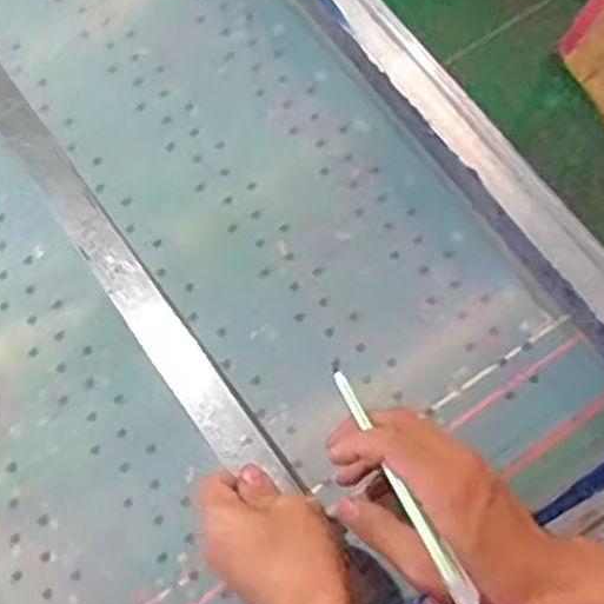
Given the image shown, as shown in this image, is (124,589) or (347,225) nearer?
(124,589)

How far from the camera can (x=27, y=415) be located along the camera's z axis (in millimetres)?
577

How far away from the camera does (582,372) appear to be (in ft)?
1.972

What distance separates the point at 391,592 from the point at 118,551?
0.177 meters

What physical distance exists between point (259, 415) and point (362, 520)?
12.5 centimetres

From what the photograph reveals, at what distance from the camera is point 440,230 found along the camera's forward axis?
639mm

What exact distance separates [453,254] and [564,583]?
0.827 feet

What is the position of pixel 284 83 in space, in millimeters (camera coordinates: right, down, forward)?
(-16, -171, 683)

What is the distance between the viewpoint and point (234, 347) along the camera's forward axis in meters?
0.599

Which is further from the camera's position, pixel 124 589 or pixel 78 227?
pixel 78 227

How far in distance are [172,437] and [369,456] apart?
16.0 centimetres

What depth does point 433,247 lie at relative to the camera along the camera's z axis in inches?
24.95

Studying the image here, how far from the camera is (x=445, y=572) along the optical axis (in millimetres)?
453

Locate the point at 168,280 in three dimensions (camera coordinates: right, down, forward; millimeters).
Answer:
(-98, -15, 615)

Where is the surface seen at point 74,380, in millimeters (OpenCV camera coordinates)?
(-161, 56, 589)

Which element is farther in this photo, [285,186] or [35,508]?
[285,186]

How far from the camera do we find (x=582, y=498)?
0.564 metres

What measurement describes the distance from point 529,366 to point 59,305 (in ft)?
1.097

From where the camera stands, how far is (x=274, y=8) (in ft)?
2.303

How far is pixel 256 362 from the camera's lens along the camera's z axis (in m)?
0.597

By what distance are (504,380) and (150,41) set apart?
380mm
